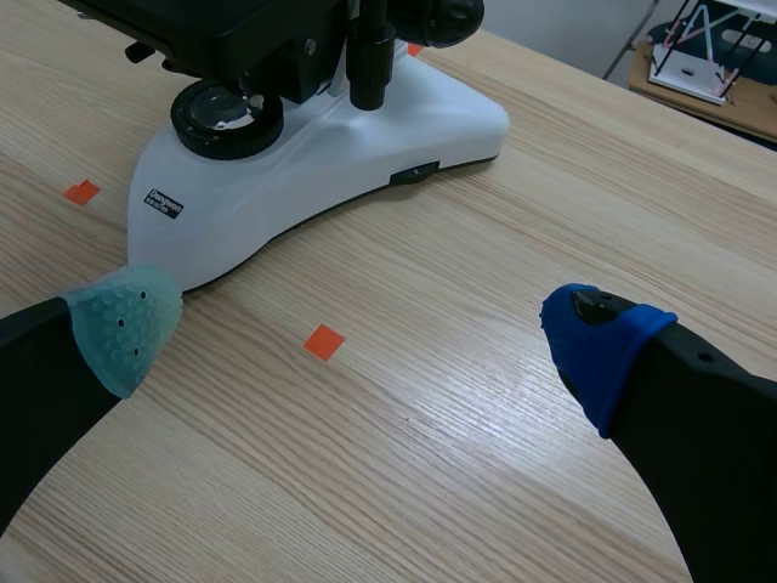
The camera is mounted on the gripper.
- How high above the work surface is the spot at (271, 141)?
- 78 millimeters
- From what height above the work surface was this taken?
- 281 millimeters
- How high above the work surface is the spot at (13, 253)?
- 0 millimeters
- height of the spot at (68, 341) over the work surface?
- 199 millimeters
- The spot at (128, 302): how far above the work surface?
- 193 millimeters
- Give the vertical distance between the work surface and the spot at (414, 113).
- 54 millimeters
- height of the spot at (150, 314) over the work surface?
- 187 millimeters
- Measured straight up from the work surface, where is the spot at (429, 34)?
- 125 millimeters
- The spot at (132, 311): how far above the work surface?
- 191 millimeters
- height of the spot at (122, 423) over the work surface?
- 0 millimeters
